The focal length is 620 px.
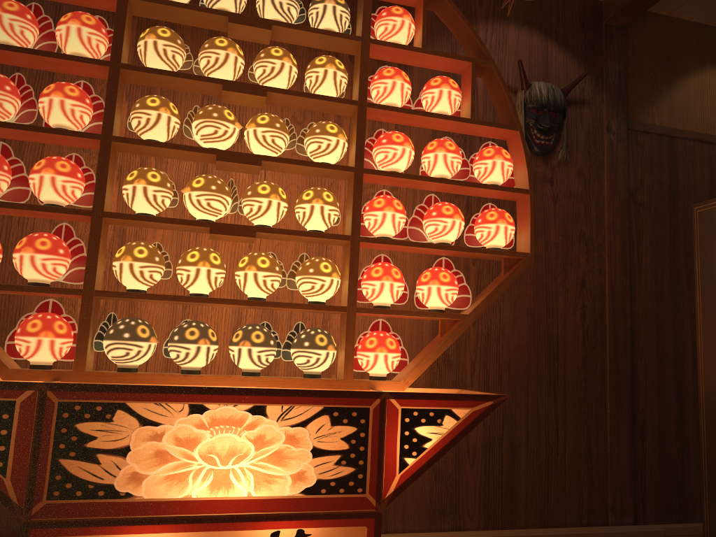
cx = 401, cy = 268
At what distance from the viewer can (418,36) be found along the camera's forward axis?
2117 mm

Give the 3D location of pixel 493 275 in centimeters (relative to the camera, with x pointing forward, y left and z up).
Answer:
(272, -41, -3)

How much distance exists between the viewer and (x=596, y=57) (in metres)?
3.04

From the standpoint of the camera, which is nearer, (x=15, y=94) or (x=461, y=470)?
(x=15, y=94)

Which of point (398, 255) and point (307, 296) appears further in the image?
point (398, 255)

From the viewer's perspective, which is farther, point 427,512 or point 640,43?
point 640,43

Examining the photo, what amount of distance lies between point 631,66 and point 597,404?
1.67 m

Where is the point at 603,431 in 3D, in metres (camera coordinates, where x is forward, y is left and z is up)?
(2.77, -0.91, -0.73)

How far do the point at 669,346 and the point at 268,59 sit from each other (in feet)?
7.26

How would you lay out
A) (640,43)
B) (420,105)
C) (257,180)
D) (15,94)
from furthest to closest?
1. (640,43)
2. (257,180)
3. (420,105)
4. (15,94)

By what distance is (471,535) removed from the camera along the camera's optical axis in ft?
8.00

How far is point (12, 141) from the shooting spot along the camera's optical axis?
224cm

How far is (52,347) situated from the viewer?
5.38ft

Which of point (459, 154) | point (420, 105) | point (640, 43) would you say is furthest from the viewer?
point (640, 43)

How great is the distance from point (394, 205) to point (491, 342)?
0.98 metres

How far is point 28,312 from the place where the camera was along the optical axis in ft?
7.17

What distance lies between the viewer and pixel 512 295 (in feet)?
8.96

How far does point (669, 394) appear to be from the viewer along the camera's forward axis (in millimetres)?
2893

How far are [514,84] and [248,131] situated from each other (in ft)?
4.84

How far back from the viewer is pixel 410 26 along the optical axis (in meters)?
2.07

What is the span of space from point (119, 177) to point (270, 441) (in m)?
1.28

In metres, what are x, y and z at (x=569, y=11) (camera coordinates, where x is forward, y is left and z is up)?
(3.03, -0.82, 1.26)

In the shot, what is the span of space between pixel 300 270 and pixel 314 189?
0.26 metres
